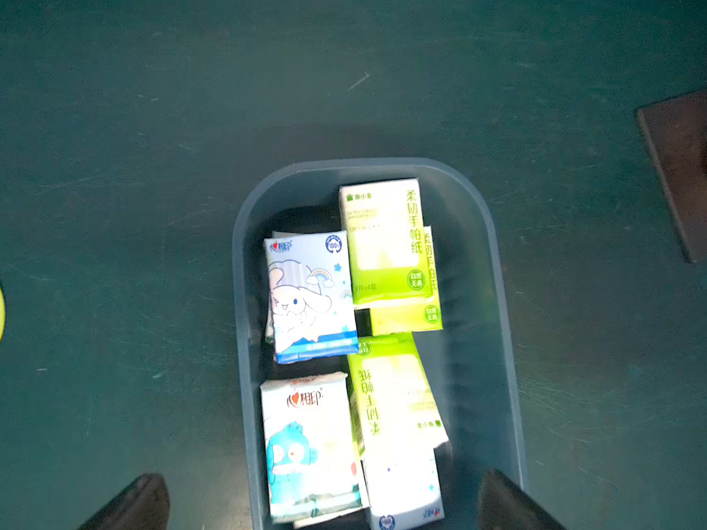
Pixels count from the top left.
In the gripper's forward direction, the gap from the tips to the blue cartoon pack seen at column 312, row 310 measures 11.5 centimetres.
The arm's lateral step to align the jaws with the blue cartoon pack seen at column 312, row 310 is 0.7 centimetres to the left.
